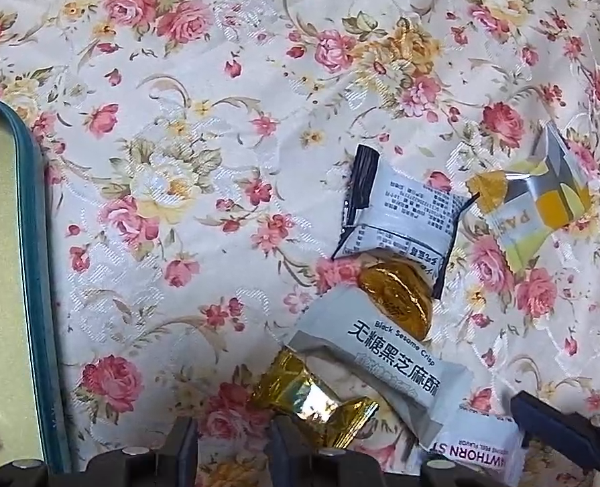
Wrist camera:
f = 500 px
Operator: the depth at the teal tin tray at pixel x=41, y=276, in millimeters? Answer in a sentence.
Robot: Seen from the camera, the teal tin tray at pixel x=41, y=276 lies at a depth of 185 mm.
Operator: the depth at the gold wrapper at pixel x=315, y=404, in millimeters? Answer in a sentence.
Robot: Seen from the camera, the gold wrapper at pixel x=315, y=404 lies at a depth of 199 mm.
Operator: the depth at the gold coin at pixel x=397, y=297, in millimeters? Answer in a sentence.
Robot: Seen from the camera, the gold coin at pixel x=397, y=297 lies at a depth of 215 mm.
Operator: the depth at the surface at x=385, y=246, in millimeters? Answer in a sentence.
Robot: Seen from the camera, the surface at x=385, y=246 lies at a depth of 209 mm.
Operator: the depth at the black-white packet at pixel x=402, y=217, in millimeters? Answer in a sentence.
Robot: Seen from the camera, the black-white packet at pixel x=402, y=217 lies at a depth of 210 mm.
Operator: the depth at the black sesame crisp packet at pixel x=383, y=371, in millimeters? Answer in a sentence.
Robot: Seen from the camera, the black sesame crisp packet at pixel x=383, y=371 lies at a depth of 201 mm.
